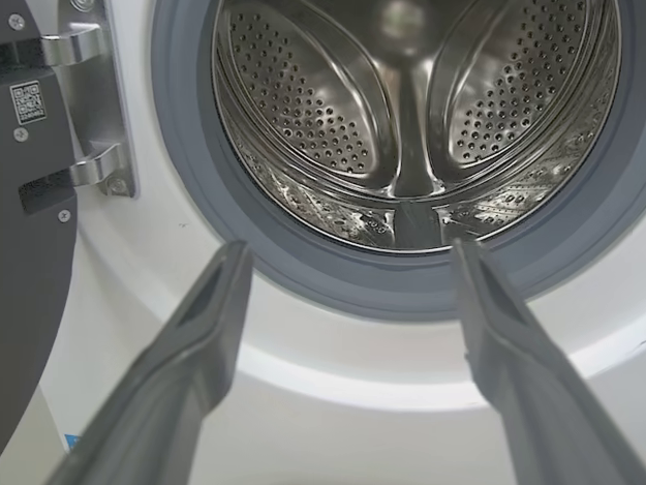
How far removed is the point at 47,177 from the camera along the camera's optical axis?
1.023ft

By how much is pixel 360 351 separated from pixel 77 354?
23.7 cm

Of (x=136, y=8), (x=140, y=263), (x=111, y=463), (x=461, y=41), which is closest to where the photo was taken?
(x=111, y=463)

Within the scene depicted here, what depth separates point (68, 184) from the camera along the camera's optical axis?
0.324 meters

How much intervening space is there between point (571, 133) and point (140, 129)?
21.30 inches

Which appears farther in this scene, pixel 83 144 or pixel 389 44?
pixel 389 44

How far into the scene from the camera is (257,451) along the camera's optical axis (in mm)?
491

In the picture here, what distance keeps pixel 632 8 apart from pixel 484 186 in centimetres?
44.0

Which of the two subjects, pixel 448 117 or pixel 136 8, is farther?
pixel 448 117

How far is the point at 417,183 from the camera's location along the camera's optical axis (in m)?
0.758

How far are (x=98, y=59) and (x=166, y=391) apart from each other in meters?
0.302

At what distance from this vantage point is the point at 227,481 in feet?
1.720

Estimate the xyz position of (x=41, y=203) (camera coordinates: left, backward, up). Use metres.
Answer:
(0.165, -0.311, 0.023)

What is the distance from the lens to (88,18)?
312 millimetres

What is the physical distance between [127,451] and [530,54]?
70.9 centimetres

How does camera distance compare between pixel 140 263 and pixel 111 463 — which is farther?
pixel 140 263

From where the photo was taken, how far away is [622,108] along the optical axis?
328 mm

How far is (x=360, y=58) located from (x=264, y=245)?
37.9cm

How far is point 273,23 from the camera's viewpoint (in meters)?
0.668

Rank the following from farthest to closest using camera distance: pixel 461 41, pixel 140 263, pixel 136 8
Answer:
pixel 461 41
pixel 140 263
pixel 136 8

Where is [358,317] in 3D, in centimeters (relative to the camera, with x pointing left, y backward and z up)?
(-2.8, -41.9, -6.2)

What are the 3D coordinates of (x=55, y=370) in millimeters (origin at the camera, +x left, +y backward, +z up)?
(232, -463, -111)

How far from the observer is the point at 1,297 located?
0.301 metres
